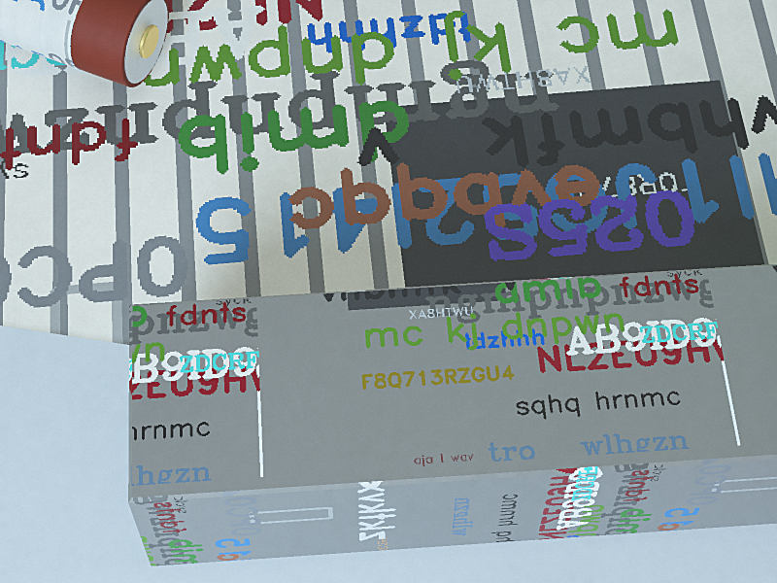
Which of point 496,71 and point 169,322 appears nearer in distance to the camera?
point 169,322

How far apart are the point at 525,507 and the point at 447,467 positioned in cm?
2.6

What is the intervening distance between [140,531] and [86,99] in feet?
0.445

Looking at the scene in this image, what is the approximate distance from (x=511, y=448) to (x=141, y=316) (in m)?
0.086

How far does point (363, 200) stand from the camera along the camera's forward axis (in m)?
0.425

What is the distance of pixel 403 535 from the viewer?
37.0 cm

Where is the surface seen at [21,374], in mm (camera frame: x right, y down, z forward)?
(-89, 20, 400)

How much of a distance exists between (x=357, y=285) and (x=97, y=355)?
0.066m

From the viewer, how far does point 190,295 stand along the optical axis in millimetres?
411

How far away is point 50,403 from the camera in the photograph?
396 millimetres

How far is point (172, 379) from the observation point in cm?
35.5

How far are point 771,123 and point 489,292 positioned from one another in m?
0.115

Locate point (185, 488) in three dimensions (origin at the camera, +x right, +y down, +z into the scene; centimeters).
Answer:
(-4.2, 4.1, 34.3)

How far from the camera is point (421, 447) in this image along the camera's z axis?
0.347m

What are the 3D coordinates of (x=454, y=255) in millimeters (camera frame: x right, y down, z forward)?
(17, -9, 417)

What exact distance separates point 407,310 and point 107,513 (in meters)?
0.086

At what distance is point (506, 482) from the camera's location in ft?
1.139

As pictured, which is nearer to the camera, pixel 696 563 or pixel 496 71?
pixel 696 563

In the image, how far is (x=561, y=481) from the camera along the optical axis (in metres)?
0.349

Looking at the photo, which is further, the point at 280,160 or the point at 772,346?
the point at 280,160

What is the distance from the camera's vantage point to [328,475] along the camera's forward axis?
0.344m
